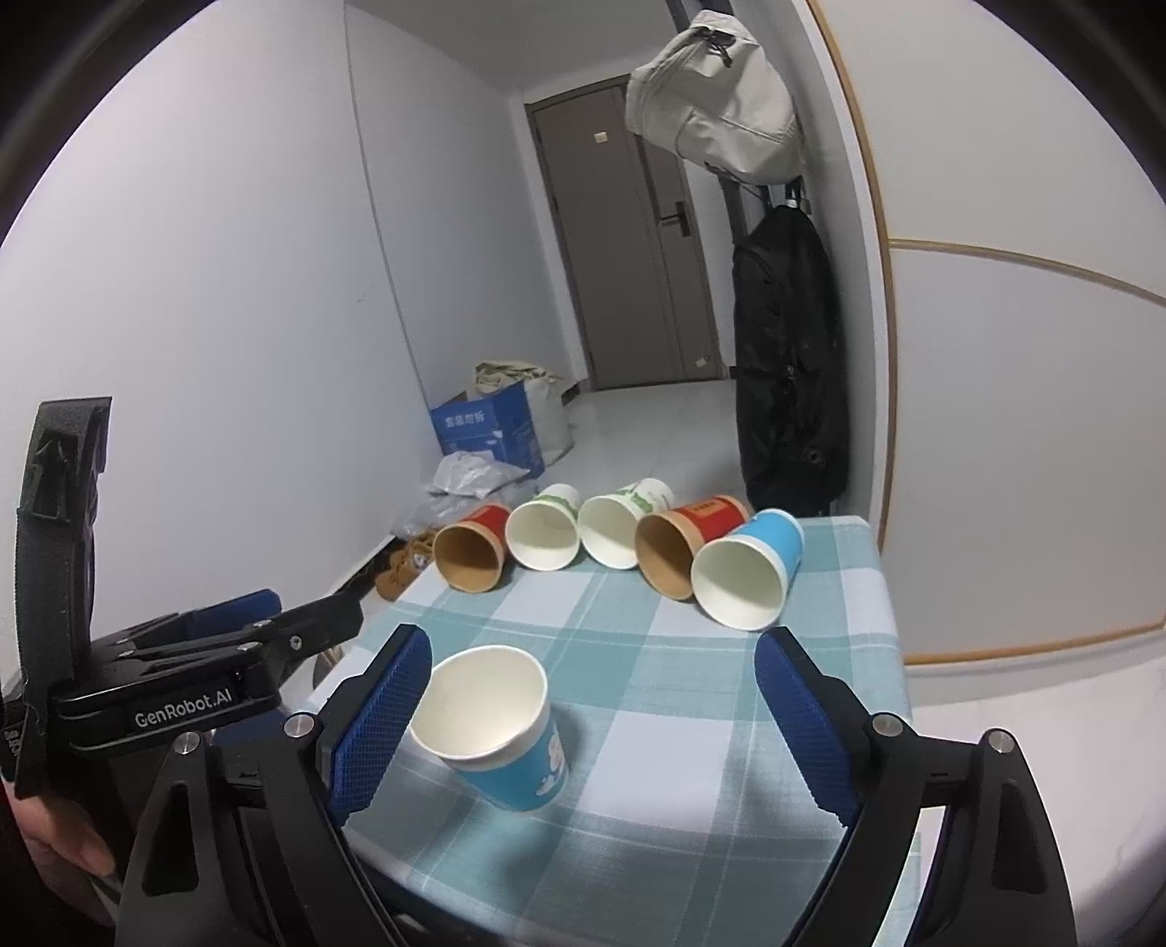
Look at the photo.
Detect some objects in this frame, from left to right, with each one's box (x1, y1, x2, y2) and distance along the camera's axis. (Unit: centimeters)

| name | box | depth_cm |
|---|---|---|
| blue paper cup | [410, 645, 567, 812] | 22.3 |
| white plastic bag | [426, 451, 529, 500] | 145.9 |
| blue cardboard box | [430, 383, 545, 479] | 153.5 |
| red paper cup | [434, 503, 510, 593] | 45.2 |
| white plastic bag | [475, 361, 573, 466] | 182.2 |
| white green paper cup | [506, 484, 581, 571] | 43.0 |
| brown door | [531, 84, 721, 388] | 233.6 |
| white green paper cup | [579, 478, 675, 570] | 40.8 |
| red paper cup | [635, 495, 749, 600] | 38.4 |
| blue paper cup | [691, 509, 805, 631] | 31.0 |
| black backpack | [733, 205, 849, 516] | 55.4 |

